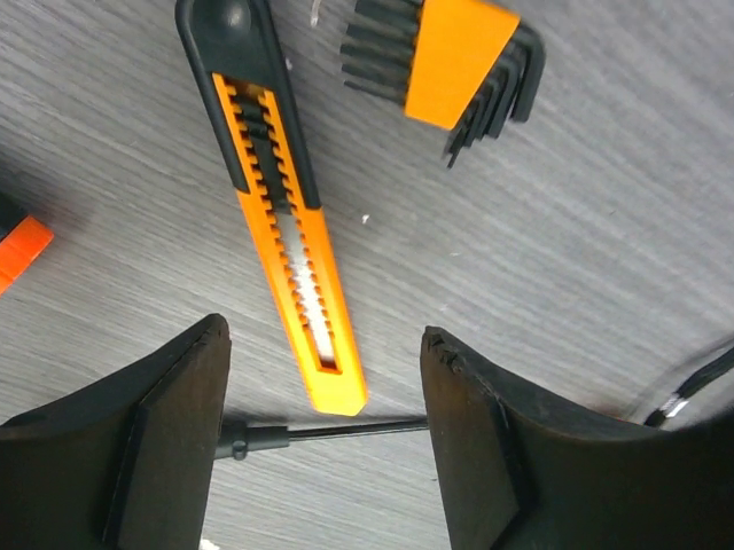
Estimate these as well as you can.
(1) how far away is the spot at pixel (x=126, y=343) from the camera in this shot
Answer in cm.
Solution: 18.1 cm
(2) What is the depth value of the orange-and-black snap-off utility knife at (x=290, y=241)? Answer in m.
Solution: 0.160 m
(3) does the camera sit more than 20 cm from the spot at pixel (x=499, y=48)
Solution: No
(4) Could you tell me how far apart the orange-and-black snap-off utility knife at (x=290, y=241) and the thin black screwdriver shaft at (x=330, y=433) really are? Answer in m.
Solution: 0.094 m
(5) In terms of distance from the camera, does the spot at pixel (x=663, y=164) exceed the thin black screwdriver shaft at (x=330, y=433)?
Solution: No
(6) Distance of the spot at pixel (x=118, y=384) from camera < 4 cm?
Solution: No
